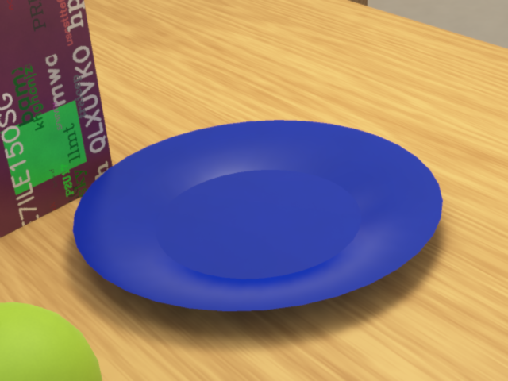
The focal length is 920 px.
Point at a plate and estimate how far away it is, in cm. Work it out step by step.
Pixel: (257, 215)
Endpoints: (73, 223), (441, 207)
Apparent span = √((441 - 73)² + (223 - 207)²) = 368 px
Actual span ≈ 19.0 cm
Depth = focal length × actual span / apparent span = 920 × 19.0 / 368 = 47.5 cm
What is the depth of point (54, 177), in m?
0.52
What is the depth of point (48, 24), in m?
0.49
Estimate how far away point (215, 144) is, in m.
0.56
